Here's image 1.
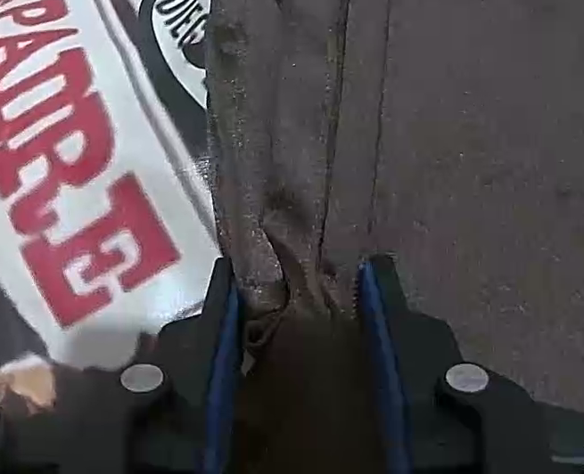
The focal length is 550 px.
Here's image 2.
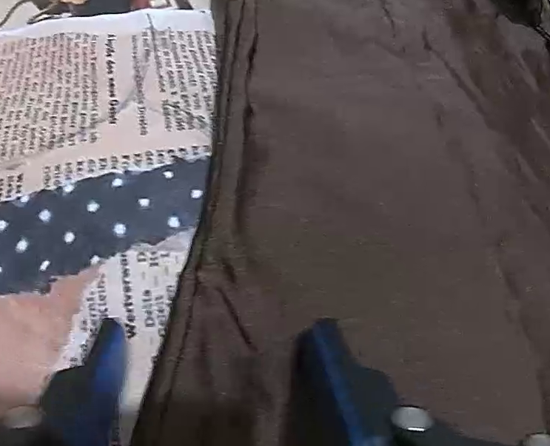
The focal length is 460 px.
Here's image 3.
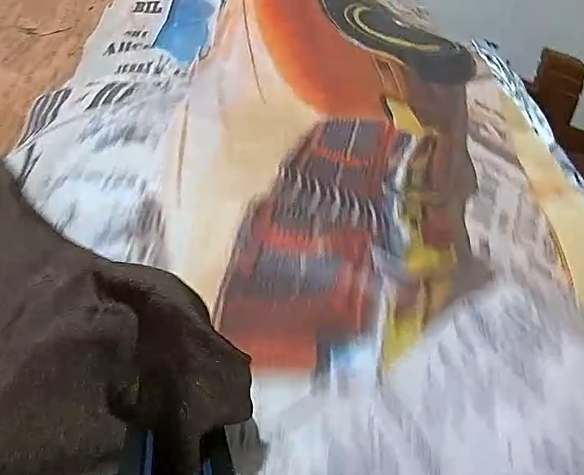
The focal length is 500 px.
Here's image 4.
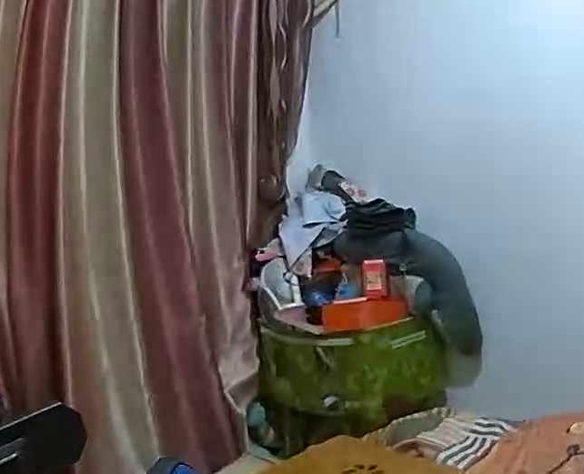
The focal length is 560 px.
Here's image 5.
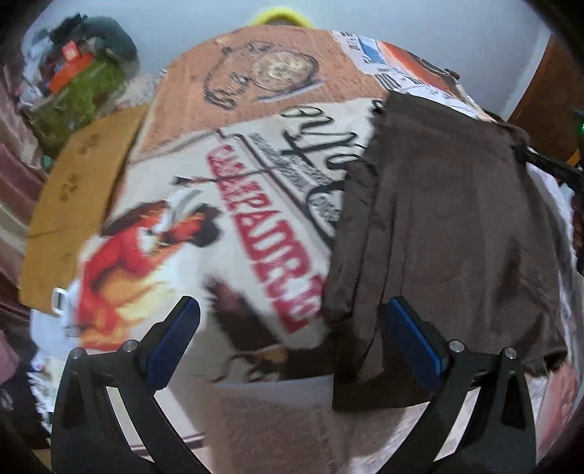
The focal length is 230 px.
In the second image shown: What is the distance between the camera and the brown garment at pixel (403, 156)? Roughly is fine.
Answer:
175 mm
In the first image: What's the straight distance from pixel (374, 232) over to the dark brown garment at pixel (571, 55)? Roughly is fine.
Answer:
77 mm
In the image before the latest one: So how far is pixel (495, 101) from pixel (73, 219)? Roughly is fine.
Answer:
1300 mm
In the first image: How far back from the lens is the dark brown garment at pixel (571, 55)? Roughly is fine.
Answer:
132 mm
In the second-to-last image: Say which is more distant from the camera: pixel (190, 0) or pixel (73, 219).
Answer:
pixel (190, 0)
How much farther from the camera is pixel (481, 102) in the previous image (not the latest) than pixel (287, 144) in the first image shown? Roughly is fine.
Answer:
1547 mm
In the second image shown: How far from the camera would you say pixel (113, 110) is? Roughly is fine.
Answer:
169 mm
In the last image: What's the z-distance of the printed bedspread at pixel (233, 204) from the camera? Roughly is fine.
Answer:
195 mm
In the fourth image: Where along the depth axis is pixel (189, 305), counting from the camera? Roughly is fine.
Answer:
1743 mm
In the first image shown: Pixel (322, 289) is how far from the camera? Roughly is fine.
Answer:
118 mm
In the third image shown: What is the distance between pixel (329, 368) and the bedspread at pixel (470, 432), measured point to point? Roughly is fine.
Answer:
45 mm
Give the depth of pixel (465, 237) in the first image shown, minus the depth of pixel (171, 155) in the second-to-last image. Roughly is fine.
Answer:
-1638 mm
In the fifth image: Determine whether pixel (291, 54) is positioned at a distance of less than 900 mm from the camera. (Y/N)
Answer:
Y
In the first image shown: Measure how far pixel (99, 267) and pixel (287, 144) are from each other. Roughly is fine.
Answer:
57 mm
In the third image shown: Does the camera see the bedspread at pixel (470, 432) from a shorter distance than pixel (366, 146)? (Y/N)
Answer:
Y
